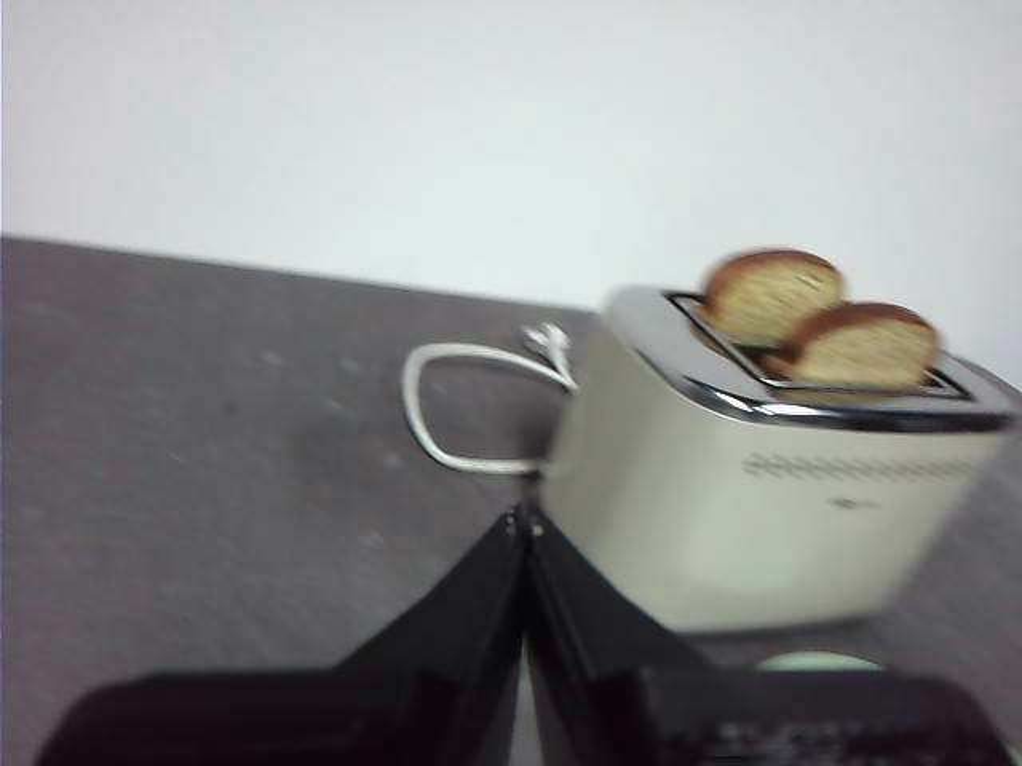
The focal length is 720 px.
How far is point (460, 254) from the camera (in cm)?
84.0
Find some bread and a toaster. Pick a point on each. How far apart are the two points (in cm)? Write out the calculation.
Bread: at (760, 294), depth ≈ 44.3 cm
Toaster: at (743, 498), depth ≈ 37.8 cm
Difference across the image ≈ 11.9 cm
Depth difference = 44.3 - 37.8 = 6.5 cm
Distance = √(difference across the image² + depth difference²) = √(11.9² + 6.5²) = 13.6 cm
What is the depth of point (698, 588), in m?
0.413
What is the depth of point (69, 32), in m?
0.625
